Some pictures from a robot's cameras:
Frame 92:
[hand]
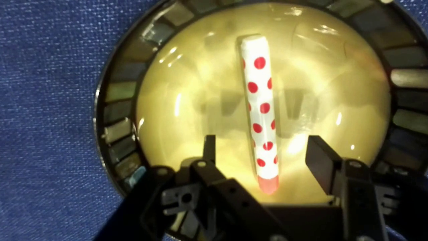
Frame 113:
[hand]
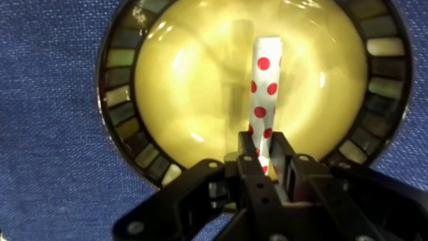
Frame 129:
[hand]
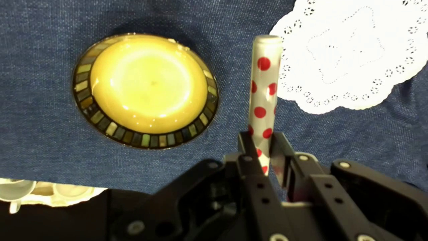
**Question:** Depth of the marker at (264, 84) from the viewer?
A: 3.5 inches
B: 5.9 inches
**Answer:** B

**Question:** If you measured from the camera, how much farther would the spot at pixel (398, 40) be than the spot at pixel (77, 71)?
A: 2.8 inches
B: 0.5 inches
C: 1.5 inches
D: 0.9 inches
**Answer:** A

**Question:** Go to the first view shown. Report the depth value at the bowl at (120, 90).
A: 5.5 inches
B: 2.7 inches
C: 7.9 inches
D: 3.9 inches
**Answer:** A

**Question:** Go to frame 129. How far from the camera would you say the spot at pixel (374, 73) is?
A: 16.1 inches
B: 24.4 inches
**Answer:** A

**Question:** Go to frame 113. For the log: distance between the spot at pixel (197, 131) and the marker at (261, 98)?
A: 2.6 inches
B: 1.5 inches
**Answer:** A

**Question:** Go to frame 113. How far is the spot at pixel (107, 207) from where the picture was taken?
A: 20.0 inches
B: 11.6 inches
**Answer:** B

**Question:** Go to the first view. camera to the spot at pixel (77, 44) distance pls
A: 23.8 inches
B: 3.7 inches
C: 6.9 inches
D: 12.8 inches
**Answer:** C

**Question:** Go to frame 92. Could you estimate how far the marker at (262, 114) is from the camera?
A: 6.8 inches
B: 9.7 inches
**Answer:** A

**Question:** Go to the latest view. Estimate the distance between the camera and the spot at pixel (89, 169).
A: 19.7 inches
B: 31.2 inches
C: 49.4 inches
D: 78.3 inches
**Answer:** A

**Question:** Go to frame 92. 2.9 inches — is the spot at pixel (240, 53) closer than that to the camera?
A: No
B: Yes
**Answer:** A

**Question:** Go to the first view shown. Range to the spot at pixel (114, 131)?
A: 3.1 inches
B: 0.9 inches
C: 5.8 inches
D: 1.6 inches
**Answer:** C

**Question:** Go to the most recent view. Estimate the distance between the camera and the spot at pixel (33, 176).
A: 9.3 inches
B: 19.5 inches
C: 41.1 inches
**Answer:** B

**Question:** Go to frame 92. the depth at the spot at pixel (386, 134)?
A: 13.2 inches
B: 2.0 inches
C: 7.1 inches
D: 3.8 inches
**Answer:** C

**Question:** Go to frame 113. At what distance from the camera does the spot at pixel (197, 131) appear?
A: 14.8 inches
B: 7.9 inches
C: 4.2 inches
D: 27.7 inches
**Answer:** B

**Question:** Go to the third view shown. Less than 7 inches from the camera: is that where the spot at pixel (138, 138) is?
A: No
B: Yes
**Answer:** A

